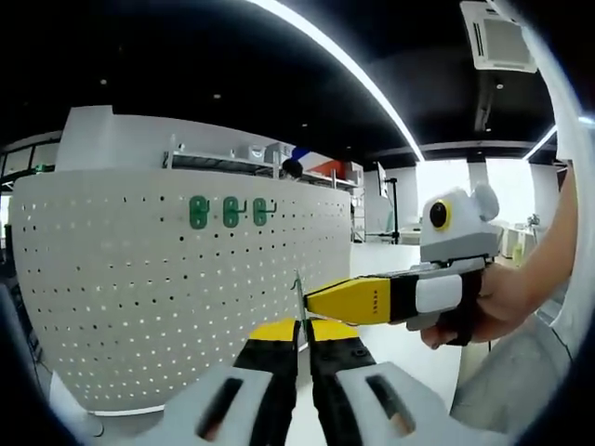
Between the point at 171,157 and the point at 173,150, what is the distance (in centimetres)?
7.8

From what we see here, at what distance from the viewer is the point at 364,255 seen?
145.2cm

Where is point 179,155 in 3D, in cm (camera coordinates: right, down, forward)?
(-132.8, -79.4, 178.0)

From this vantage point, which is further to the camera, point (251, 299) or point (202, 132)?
point (202, 132)

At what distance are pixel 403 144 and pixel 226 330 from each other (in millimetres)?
5274

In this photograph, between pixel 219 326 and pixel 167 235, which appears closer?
pixel 167 235

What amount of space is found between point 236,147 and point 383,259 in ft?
8.697

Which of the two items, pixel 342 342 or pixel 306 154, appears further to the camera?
pixel 306 154

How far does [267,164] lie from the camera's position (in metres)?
2.694

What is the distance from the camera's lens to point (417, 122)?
9.978 feet

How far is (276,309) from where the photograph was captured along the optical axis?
344 millimetres

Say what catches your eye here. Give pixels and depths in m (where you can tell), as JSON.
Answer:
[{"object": "white pegboard", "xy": [140, 307], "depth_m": 0.173}, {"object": "thin metal wire", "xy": [301, 303]}]

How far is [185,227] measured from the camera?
0.225m

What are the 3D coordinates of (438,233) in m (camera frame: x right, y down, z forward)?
(0.123, 0.006, 0.143)

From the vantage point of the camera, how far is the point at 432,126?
122.29 inches

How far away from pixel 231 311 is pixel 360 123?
3.861 m

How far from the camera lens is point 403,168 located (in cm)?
493.0

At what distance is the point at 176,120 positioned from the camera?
205.6 cm
